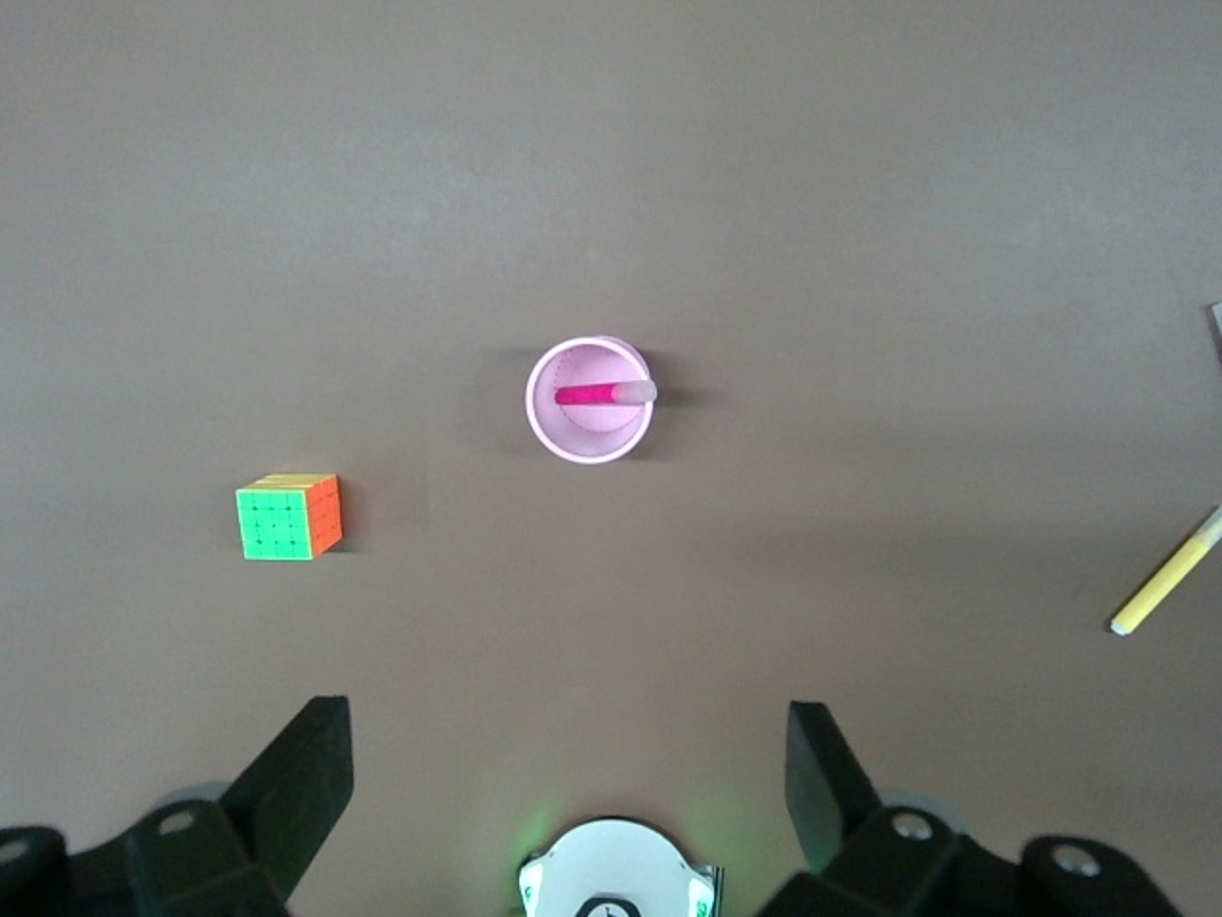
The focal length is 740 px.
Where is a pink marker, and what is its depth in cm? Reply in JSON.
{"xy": [604, 392], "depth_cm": 54.9}
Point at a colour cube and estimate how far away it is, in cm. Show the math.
Location: (287, 511)
Opposite edges: (289, 474), (289, 558)
Size in pixels = 558 − 474 = 84 px
Physical size ≈ 7.1 cm
Depth = focal length × physical size / size in pixels = 740 × 7.1 / 84 = 62.5 cm
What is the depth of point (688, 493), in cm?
62.9
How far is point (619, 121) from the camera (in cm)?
56.9
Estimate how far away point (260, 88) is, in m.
0.584
